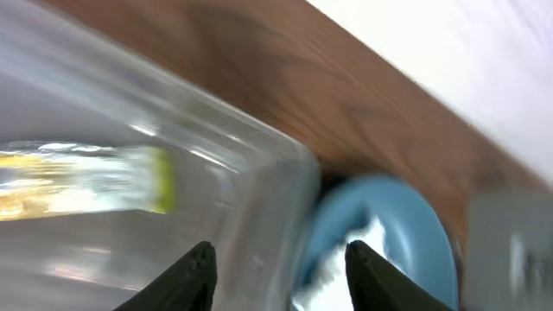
The Euclidean distance from the wrapper strip at pixel 86,176 to pixel 57,253 measures 5.4 cm.
Seen from the camera, the wrapper strip at pixel 86,176 lies at a depth of 19.9 cm.
In camera coordinates, pixel 82,61 has a depth of 21.3 cm.
Between pixel 265,78 and pixel 115,150, the lens is nearest to pixel 115,150.
